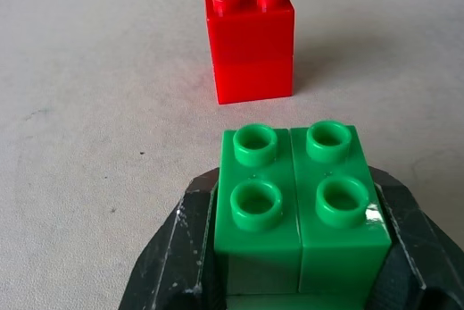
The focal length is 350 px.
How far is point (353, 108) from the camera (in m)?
0.161
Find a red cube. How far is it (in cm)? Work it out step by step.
Pixel: (252, 35)
Opposite edges: (209, 41), (294, 30)
Size in the image = sqrt((294 - 209)^2 + (41 - 30)^2) = 86 px
True size: about 3.6 cm
Depth = focal length * true size / size in the image = 350 * 3.6 / 86 = 14.7 cm
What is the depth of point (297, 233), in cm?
6.6
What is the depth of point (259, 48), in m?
0.151
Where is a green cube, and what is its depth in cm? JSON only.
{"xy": [301, 215], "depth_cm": 6.9}
